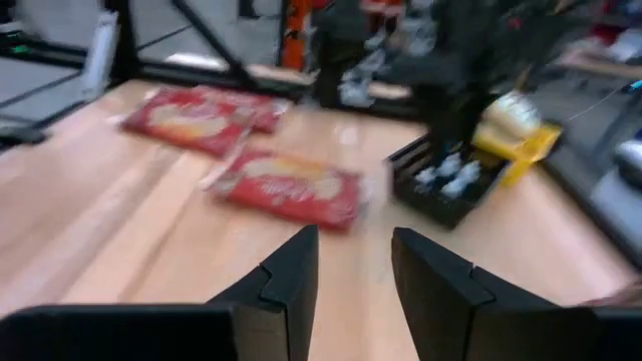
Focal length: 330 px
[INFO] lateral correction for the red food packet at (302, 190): left
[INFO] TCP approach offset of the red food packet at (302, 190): 9.5 inches
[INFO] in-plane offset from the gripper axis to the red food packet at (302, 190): 1.3 inches left, then 3.1 inches down
